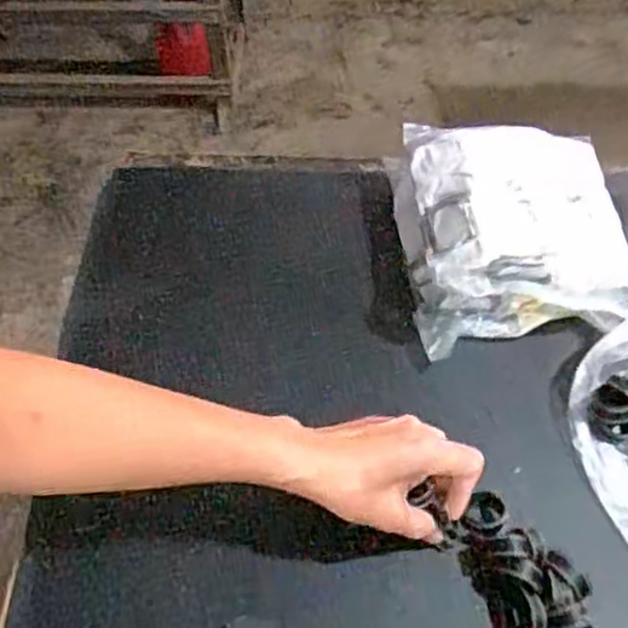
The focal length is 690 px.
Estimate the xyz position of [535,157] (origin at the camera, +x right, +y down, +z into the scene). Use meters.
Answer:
(0.199, -0.144, 0.618)

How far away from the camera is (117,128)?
6.161 feet

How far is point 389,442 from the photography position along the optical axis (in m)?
0.48

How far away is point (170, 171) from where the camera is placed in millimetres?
712

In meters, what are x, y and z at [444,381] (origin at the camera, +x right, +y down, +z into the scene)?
(0.104, 0.049, 0.589)

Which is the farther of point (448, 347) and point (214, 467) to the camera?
point (448, 347)

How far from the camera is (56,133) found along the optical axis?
1899mm

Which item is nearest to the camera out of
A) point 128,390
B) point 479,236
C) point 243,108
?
point 128,390

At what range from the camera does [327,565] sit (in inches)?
20.50

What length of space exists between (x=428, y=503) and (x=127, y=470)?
0.681ft

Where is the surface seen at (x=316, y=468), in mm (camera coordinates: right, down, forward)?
(0, 91, 458)

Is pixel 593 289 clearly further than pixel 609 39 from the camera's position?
No

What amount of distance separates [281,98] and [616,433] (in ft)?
4.88

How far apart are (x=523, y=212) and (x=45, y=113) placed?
1.66m

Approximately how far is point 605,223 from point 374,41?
1.70 meters

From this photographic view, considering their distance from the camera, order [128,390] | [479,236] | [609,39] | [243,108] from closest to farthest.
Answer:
[128,390], [479,236], [243,108], [609,39]

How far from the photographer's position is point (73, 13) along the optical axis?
1.63 m

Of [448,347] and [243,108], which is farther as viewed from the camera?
[243,108]

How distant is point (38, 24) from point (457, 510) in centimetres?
167.5

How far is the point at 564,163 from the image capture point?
0.62m

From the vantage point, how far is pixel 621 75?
214.7 cm

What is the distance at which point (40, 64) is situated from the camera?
1786 mm

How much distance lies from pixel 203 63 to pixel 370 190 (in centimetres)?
120.2
